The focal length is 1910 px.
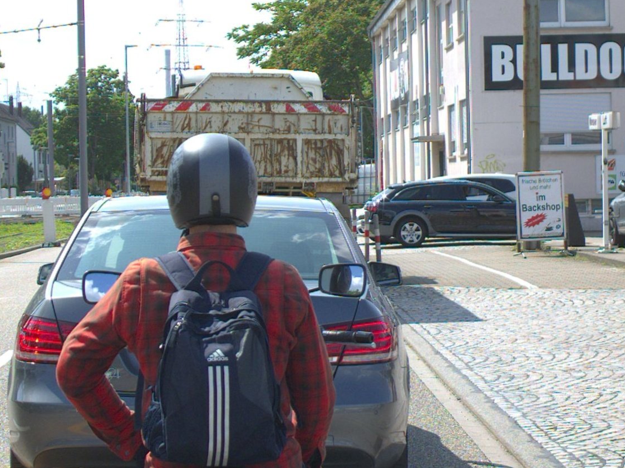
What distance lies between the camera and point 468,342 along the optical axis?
58.7 ft

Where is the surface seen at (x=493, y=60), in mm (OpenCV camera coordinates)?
(4694, -4468, 49576)

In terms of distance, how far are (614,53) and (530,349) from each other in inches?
1333

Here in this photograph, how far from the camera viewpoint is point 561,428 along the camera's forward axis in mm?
11780

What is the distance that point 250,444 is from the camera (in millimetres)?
4573

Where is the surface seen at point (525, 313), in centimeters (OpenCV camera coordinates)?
(236, 88, 2115)

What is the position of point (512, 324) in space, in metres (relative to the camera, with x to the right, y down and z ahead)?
(2.06, 0.92, 19.65)

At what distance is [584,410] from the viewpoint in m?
12.6

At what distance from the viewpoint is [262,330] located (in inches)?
184

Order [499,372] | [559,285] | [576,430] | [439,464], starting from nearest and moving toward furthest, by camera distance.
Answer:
1. [439,464]
2. [576,430]
3. [499,372]
4. [559,285]

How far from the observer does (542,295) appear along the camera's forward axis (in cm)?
2346

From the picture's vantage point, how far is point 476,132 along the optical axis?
173 ft

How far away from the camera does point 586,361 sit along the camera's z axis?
51.0ft

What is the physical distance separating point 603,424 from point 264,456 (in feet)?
24.8

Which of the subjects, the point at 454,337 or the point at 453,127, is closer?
the point at 454,337

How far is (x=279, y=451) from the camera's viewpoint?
15.2ft

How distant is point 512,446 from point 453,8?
4864 cm

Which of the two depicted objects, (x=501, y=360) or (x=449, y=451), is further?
(x=501, y=360)

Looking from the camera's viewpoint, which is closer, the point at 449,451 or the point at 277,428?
the point at 277,428

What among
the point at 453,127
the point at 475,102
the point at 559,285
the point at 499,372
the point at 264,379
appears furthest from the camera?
the point at 453,127

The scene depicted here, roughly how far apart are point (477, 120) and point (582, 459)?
4260 cm

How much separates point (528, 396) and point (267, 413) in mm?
8969

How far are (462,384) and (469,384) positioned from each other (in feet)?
0.47
